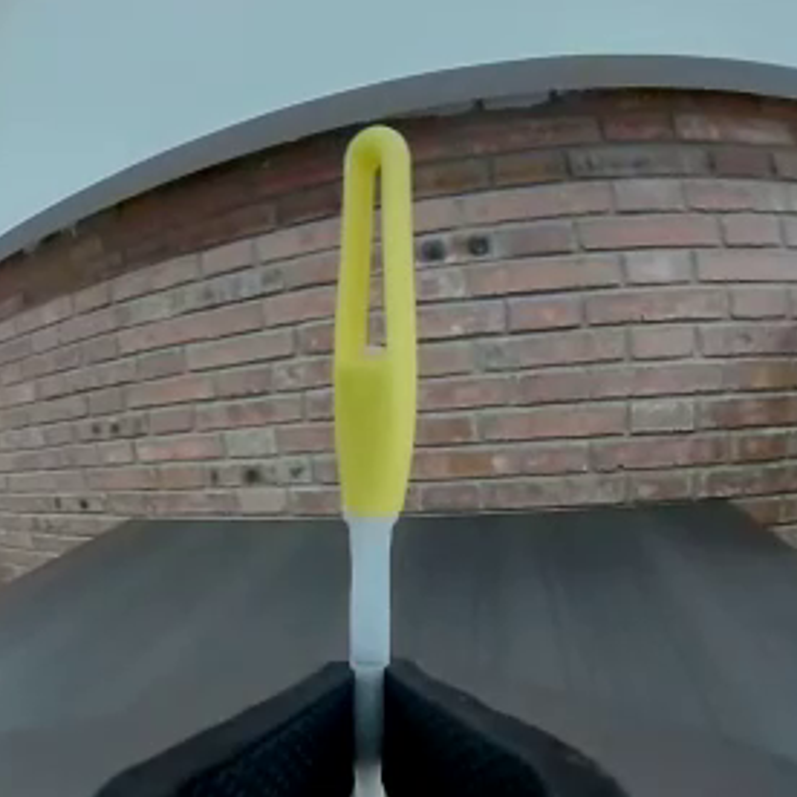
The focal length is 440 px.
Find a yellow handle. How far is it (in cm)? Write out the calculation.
Pixel: (376, 379)
Edges: (336, 321), (414, 321)
Span in pixels = 414 - 336 = 78 px
True span ≈ 1.8 cm
Depth = focal length × true span / span in pixels = 440 × 1.8 / 78 = 10.2 cm
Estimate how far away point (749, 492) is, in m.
0.610
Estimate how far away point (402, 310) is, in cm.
9.9
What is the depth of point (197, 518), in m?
0.867
